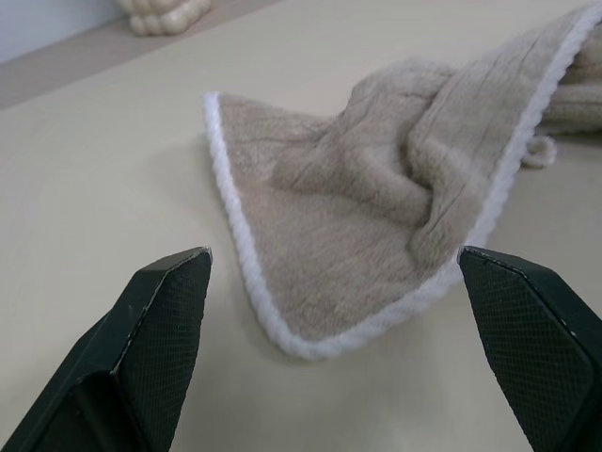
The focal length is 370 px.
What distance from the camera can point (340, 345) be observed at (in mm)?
141

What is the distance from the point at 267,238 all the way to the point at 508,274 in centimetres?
12.6

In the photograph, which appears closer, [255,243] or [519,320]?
[519,320]

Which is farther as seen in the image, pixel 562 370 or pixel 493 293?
pixel 493 293

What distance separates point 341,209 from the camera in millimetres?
184

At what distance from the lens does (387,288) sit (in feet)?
0.496

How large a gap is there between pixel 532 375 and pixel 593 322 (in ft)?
0.051

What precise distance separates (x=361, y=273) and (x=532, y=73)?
0.120 metres

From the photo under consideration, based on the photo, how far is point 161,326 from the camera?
70 millimetres

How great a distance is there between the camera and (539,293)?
0.070 m

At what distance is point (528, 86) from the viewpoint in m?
0.163

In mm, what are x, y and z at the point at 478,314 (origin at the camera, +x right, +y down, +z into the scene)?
(46, 22, 94)

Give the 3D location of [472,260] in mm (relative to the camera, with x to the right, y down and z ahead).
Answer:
(45, 9, 97)

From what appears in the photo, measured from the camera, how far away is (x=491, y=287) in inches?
3.41

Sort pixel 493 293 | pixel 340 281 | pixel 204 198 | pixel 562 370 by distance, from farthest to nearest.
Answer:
1. pixel 204 198
2. pixel 340 281
3. pixel 493 293
4. pixel 562 370

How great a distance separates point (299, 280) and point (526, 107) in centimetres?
12.5

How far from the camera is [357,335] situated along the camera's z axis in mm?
142

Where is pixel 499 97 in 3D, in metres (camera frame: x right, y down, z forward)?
(0.092, -0.060, 0.169)

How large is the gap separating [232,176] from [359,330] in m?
0.123

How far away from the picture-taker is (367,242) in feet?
0.549

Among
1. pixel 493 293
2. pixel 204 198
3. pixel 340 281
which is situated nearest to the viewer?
pixel 493 293

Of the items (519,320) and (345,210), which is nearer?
(519,320)

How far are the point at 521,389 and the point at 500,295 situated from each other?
0.77 inches
